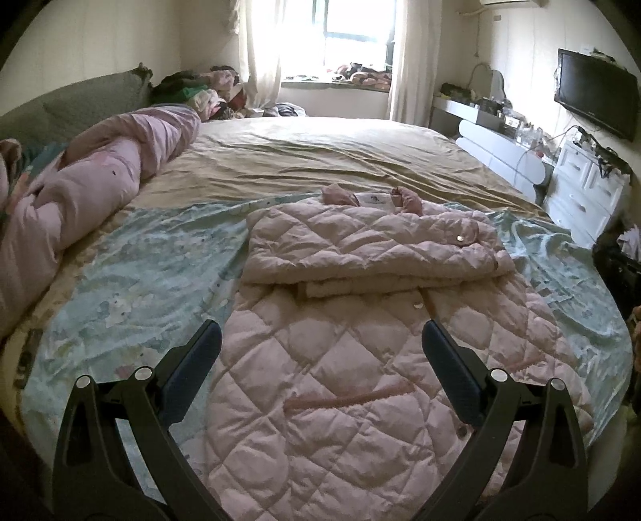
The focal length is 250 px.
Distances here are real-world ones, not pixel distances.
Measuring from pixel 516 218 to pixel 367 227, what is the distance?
555mm

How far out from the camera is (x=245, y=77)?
6.300ft

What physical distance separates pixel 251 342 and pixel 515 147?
6.525 feet

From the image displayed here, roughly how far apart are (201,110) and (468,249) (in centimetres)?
186.9

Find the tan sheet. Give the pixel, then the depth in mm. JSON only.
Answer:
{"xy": [320, 160], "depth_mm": 815}

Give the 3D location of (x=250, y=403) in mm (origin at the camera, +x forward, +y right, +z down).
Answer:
(216, -72, 153)

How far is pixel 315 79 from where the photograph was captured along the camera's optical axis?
2238 mm

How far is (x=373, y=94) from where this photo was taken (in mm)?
2283

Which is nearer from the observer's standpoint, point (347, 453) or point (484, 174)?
point (347, 453)

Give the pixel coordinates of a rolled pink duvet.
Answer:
(80, 192)

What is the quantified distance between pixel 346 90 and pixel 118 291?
9.062ft

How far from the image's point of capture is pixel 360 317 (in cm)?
32.0

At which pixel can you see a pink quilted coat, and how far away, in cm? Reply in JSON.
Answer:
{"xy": [360, 360], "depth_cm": 26.7}

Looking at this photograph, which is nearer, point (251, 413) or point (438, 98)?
point (251, 413)

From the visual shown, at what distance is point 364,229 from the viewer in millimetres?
403

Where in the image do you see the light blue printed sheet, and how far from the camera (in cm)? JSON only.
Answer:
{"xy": [132, 280], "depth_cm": 38.5}

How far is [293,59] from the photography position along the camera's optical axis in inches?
92.74

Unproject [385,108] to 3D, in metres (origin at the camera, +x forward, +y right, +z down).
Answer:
(2.378, 0.742, -1.670)

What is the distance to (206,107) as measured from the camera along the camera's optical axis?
1.453 m

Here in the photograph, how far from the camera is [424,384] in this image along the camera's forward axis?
0.239 meters

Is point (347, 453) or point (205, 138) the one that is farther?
point (205, 138)
